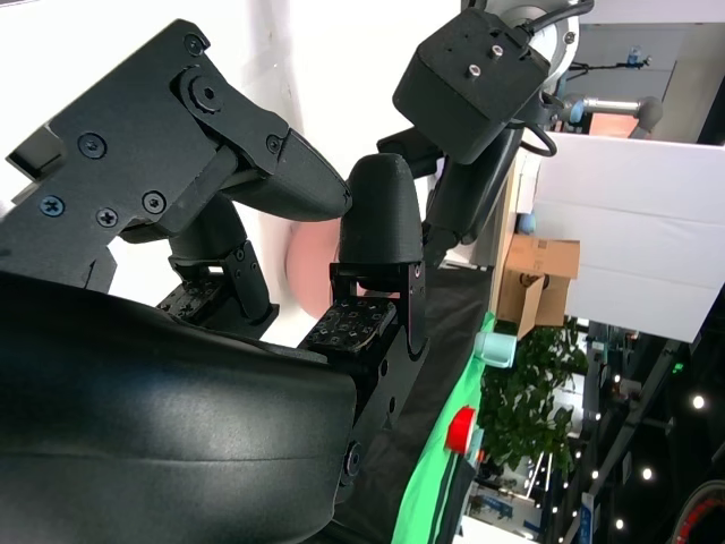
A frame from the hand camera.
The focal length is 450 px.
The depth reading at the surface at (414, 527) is 0.81 meters.
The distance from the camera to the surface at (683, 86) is 3.33 meters.
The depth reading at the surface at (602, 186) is 1.81 meters.
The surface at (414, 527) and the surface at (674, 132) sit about 3.96 meters from each other.
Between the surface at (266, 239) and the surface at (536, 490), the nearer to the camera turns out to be the surface at (266, 239).
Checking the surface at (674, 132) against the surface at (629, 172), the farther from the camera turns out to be the surface at (674, 132).
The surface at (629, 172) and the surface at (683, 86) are 2.32 meters apart.
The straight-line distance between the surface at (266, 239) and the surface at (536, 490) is 5.59 meters.
